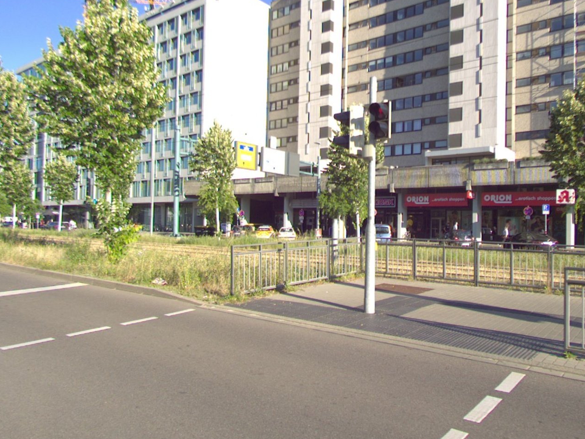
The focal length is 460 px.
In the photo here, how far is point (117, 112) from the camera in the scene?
40.4 feet

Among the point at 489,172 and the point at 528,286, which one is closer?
the point at 528,286

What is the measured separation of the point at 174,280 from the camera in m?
9.82

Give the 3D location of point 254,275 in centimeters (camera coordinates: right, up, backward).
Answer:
(-68, -99, -847)

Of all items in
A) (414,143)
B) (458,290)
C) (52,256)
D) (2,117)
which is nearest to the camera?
(458,290)

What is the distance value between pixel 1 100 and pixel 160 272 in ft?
45.6

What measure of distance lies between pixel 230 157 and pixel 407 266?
53.9 ft

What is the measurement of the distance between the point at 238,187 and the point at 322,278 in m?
45.8

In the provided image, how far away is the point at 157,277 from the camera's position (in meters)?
9.80

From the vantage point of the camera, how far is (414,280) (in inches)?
406

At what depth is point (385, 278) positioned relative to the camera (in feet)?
35.8

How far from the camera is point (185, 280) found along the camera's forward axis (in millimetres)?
9264

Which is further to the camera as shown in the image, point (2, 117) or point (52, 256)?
point (2, 117)

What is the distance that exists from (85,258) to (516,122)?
45.2m

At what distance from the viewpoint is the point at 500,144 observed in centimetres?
4605

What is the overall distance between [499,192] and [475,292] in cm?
3663

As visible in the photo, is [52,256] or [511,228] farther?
[511,228]

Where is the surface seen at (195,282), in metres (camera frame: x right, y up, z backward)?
(-1.86, -1.18, -9.12)

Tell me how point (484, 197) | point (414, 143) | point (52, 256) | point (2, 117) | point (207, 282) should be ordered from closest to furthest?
point (207, 282) < point (52, 256) < point (2, 117) < point (484, 197) < point (414, 143)

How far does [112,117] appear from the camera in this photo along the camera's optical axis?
1276cm

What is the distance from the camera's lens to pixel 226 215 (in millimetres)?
53182

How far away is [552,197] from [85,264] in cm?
3295

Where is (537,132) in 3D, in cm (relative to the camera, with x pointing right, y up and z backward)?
(2500, 863, -4493)
